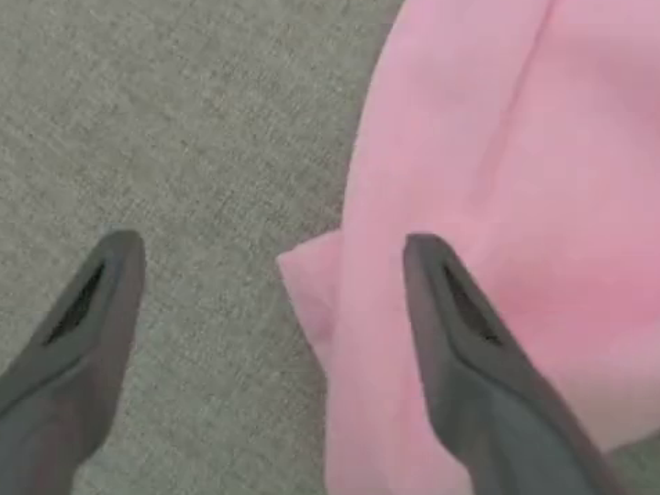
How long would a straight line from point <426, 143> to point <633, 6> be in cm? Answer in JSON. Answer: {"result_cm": 4}
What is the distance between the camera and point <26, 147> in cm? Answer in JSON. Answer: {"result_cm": 15}
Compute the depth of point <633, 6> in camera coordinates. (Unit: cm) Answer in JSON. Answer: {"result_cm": 12}
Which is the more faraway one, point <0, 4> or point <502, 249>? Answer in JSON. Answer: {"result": "point <0, 4>"}
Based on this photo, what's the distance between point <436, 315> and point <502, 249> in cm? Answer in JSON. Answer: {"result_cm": 4}
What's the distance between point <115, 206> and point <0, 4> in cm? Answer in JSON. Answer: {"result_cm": 6}
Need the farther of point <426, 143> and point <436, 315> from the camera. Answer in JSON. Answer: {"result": "point <426, 143>"}
